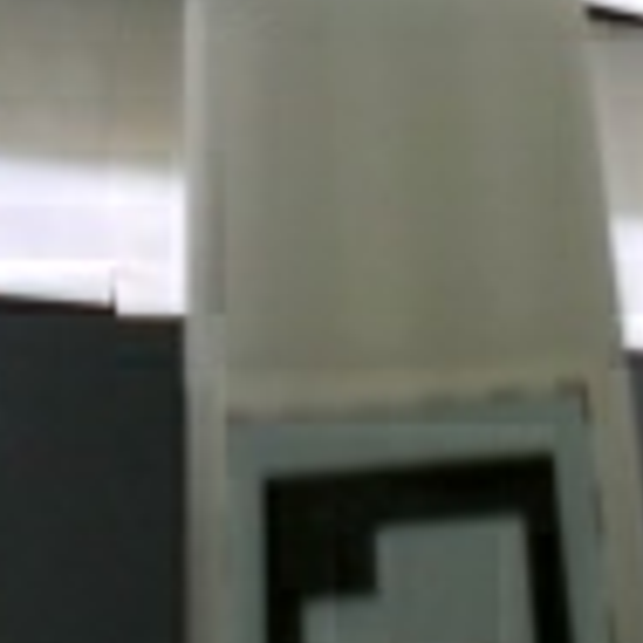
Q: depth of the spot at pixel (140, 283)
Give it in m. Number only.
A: 0.193
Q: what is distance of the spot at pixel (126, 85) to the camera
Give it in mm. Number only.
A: 191
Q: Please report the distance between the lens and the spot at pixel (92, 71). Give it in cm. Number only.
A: 19.2
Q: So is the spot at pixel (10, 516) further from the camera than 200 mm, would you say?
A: yep
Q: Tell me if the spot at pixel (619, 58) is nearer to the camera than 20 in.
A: yep
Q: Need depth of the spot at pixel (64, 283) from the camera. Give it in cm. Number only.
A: 19.4
